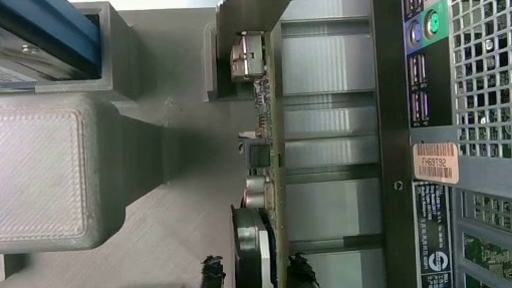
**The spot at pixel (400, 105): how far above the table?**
0.7 inches.

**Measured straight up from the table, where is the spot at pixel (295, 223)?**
0.0 inches.

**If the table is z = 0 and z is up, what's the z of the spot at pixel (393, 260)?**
0.6 inches.

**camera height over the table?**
8.3 inches.

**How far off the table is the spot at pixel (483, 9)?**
3.0 inches.

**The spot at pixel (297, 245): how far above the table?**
0.0 inches.

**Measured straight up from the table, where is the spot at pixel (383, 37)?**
0.7 inches.

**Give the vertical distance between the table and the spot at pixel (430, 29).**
1.7 inches.

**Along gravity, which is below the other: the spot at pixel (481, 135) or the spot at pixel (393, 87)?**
The spot at pixel (393, 87).

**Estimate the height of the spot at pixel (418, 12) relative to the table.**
1.4 inches.

